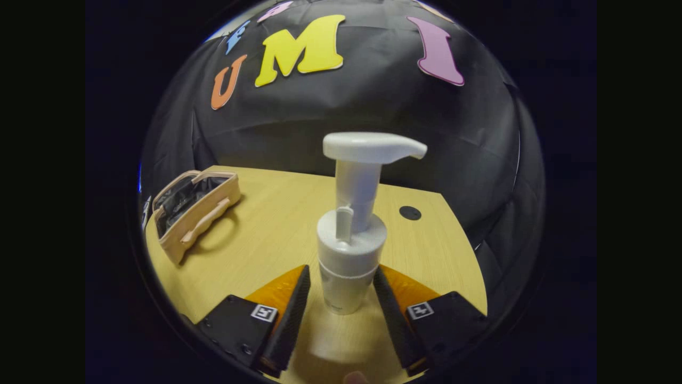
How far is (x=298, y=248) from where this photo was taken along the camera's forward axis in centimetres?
27.1

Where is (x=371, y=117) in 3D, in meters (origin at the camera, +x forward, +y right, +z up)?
(0.427, 0.083, 0.253)

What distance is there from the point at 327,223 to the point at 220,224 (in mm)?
320

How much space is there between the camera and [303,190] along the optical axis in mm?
453

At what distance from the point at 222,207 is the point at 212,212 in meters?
0.030

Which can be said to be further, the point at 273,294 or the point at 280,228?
the point at 280,228

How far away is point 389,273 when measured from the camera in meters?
0.121

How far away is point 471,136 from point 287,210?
1.960 ft

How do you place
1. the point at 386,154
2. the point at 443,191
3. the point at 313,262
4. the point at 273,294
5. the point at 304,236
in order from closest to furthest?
the point at 386,154 < the point at 273,294 < the point at 313,262 < the point at 304,236 < the point at 443,191

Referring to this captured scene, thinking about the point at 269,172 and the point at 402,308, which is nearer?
the point at 402,308

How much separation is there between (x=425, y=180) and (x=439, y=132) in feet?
0.609

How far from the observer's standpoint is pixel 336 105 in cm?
42.6

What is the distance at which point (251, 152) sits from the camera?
547 mm

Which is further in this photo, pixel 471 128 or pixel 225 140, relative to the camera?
pixel 225 140

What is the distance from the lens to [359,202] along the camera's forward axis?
0.276 feet

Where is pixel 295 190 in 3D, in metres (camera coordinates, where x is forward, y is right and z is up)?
(0.451, -0.132, 0.014)

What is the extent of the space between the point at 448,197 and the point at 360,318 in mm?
526

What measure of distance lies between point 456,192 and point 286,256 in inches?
22.29

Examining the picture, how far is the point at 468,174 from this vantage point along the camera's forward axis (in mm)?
446

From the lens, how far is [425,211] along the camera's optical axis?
39.3 centimetres

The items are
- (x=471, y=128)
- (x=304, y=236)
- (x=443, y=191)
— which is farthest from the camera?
(x=443, y=191)

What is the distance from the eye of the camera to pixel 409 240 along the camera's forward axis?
299 millimetres

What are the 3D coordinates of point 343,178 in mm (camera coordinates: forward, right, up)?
(80, 0, 8)
